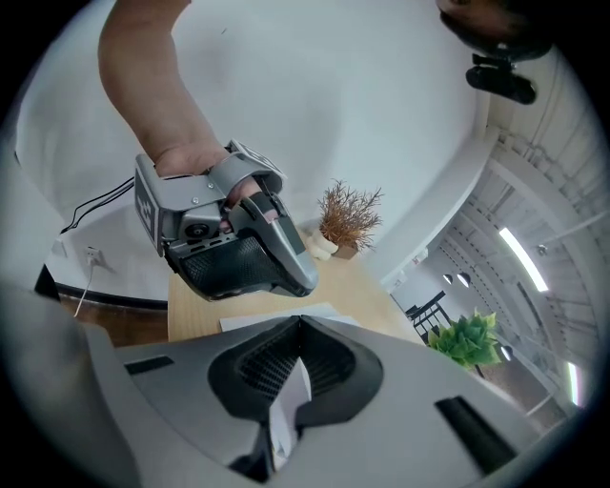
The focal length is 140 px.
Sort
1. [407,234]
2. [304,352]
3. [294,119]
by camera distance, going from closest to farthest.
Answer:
[304,352], [294,119], [407,234]

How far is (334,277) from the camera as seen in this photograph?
0.476 m

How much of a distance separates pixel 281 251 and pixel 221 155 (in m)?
0.106

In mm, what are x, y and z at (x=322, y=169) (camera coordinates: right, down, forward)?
(74, -277, 483)

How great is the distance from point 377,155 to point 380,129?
11.9cm

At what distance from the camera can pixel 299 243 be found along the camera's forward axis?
5.19 inches

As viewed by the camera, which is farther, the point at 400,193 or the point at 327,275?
the point at 400,193

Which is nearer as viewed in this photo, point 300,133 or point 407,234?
point 300,133

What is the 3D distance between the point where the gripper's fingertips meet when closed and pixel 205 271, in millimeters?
81

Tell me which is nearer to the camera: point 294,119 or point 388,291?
point 294,119

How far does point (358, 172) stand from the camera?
56.7 centimetres

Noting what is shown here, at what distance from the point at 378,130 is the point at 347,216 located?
40.8cm

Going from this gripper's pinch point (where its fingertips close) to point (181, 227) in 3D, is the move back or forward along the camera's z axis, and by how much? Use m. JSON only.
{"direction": "back", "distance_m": 0.026}

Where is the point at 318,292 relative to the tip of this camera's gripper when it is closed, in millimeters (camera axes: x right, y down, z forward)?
(49, 65, 250)

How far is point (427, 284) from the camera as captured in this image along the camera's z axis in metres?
4.044

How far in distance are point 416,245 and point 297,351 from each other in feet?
4.795

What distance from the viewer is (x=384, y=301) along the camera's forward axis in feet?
2.075

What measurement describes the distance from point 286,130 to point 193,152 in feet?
1.122

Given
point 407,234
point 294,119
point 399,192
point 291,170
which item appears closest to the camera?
point 294,119

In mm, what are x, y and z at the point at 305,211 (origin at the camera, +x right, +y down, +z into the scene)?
(14, -145, 593)

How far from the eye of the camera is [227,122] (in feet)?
0.861

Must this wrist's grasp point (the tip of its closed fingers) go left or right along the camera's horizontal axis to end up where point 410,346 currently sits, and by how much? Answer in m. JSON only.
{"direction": "right", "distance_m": 0.062}

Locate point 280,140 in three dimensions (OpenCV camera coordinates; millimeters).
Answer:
(-61, -300, 355)

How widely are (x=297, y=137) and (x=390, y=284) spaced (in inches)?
82.83

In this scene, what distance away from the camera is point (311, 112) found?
325mm

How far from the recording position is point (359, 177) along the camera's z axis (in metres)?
0.589

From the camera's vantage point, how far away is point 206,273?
0.108m
